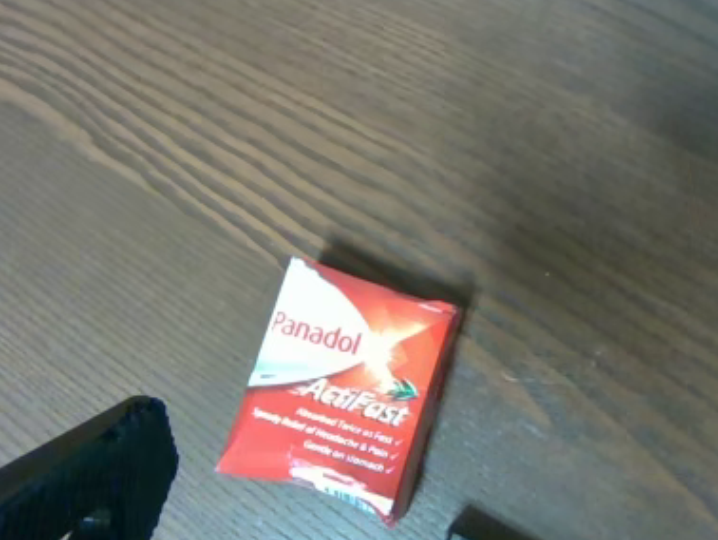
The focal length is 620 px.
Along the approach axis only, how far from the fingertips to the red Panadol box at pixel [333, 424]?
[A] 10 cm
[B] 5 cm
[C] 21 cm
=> A
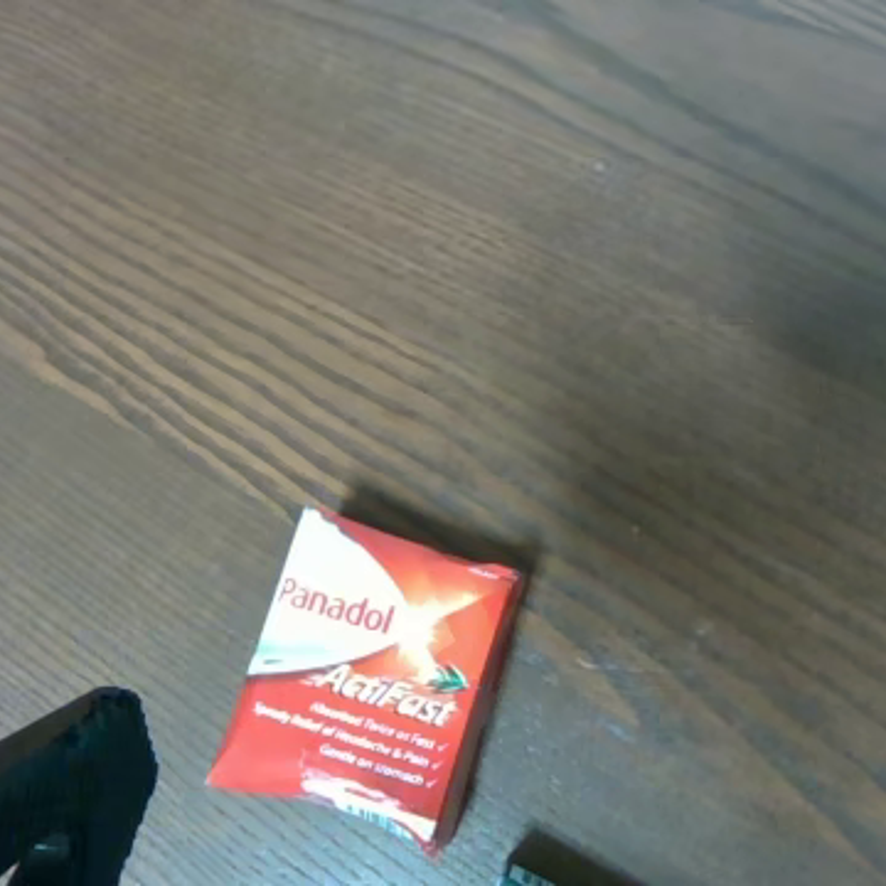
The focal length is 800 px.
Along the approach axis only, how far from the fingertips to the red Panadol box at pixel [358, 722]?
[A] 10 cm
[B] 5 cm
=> A
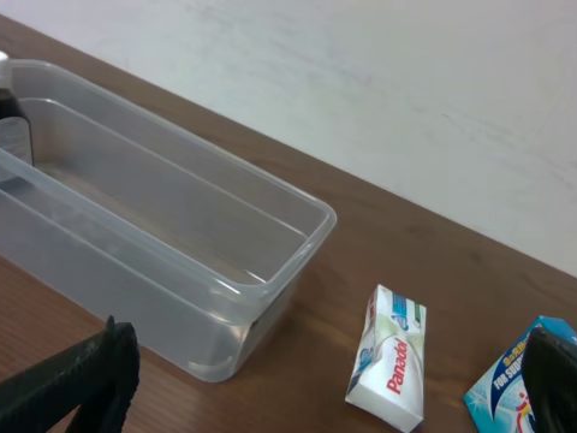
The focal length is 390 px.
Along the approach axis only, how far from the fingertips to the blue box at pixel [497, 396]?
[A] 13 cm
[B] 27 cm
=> A
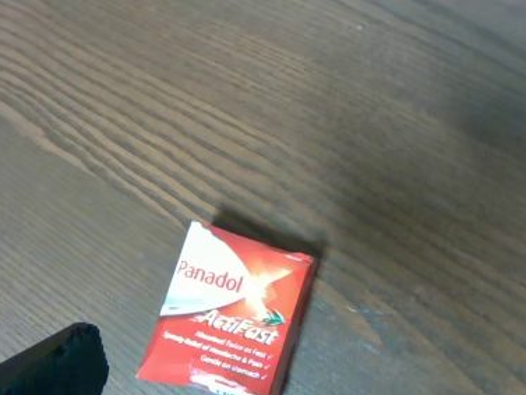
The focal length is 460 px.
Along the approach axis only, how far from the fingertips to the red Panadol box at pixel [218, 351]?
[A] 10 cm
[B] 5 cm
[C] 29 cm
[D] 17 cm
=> A
